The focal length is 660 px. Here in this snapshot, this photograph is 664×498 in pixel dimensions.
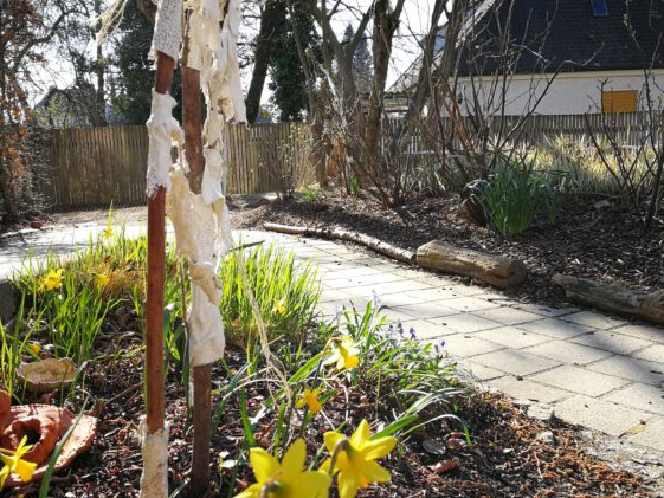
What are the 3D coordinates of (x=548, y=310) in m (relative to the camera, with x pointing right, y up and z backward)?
(1.50, -0.43, -4.56)

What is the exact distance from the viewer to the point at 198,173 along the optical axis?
1.20 metres

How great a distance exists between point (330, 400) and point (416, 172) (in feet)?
23.1

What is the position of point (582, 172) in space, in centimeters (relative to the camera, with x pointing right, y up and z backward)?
(269, 82, -706)

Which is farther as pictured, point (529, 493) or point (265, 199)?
point (265, 199)

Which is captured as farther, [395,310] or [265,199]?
[265,199]

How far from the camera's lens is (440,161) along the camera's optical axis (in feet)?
23.8

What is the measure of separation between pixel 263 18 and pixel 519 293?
13.6m

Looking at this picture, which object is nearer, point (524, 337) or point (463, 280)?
point (524, 337)

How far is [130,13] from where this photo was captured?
1799 centimetres

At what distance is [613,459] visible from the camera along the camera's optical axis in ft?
7.29

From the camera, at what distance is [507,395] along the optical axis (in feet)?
9.04

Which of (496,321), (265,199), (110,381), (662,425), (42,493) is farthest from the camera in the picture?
(265,199)

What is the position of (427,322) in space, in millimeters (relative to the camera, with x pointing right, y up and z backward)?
(597, -457, -4088)

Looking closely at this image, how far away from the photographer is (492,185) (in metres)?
6.26

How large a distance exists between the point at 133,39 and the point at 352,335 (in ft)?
61.1

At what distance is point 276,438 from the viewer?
1547 millimetres

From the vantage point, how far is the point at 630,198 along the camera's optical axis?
581 centimetres

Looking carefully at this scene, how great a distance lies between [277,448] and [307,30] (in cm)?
1644

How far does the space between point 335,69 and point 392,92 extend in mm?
2117

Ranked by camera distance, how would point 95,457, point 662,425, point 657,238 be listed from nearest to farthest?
point 95,457
point 662,425
point 657,238

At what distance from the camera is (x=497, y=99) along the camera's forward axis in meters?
17.3

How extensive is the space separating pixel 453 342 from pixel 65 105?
24.3 meters
